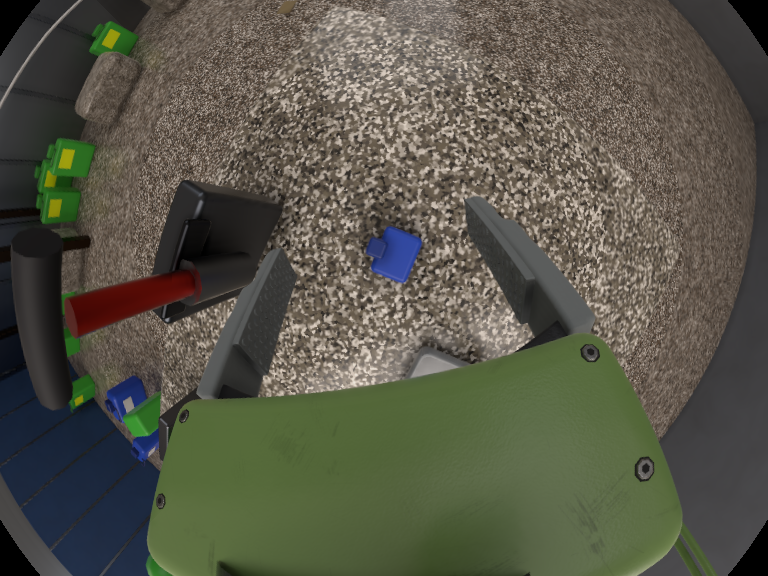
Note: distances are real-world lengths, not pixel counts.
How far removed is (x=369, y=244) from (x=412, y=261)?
5.0cm

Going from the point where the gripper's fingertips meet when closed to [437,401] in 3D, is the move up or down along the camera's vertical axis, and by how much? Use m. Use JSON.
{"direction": "down", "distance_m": 0.046}

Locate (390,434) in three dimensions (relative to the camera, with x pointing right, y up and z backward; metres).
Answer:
(0.001, -0.024, -0.040)

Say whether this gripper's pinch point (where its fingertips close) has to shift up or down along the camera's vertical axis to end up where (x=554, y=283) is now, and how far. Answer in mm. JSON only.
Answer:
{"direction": "down", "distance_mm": 25}

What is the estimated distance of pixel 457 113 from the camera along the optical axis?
0.268 meters

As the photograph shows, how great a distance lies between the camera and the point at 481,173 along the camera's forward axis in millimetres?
280

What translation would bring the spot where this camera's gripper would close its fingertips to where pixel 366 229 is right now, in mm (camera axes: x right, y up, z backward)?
(-15, 41, -162)

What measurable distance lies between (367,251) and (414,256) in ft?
0.166

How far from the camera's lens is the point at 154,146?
1.093 metres

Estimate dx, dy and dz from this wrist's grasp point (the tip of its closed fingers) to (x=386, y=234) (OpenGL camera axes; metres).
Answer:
(0.008, 0.030, -0.140)

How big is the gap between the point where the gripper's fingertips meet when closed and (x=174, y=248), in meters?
0.168

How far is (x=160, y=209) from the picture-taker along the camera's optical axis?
1165 mm

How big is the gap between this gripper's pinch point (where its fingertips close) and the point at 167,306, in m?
0.177

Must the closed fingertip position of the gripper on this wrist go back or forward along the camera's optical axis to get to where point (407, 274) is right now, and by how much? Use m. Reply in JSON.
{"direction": "forward", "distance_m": 0.147}

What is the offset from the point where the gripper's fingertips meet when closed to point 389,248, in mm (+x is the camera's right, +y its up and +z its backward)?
(11, 15, -142)

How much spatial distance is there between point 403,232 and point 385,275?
0.050 meters

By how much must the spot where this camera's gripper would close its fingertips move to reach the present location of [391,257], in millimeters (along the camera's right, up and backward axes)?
(13, 6, -143)

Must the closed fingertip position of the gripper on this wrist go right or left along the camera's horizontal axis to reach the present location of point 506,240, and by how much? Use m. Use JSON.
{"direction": "right", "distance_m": 0.052}

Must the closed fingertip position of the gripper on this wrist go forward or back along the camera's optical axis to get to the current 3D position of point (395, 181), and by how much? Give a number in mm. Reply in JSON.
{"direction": "forward", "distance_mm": 148}

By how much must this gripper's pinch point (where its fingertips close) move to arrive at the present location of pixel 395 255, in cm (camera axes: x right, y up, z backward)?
(1.8, 0.8, -14.2)
